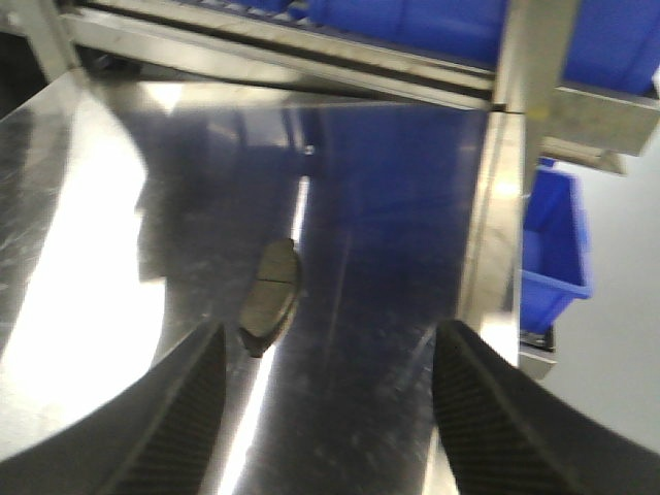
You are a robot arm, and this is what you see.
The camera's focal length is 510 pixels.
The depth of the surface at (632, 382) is 115 centimeters.
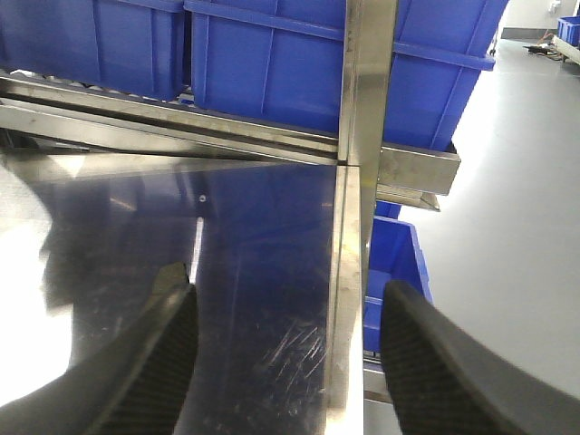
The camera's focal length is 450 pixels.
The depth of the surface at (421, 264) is 115 centimeters.
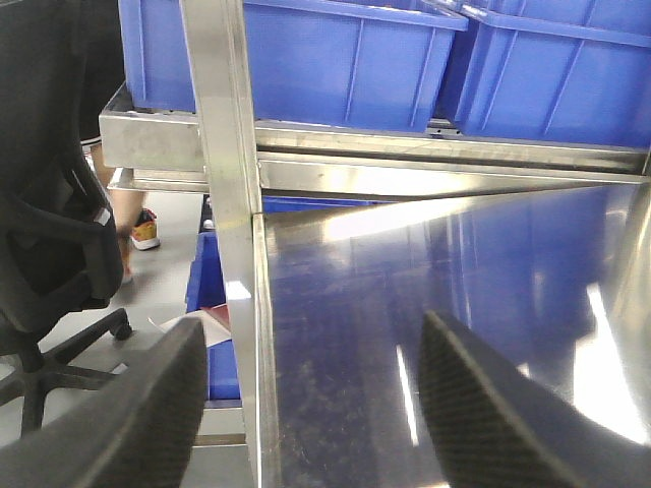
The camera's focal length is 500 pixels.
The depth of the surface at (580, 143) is 76 centimeters.
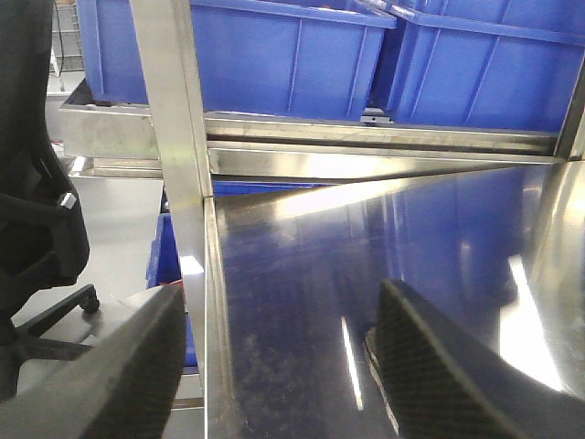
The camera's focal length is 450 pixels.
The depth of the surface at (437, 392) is 8 centimeters.
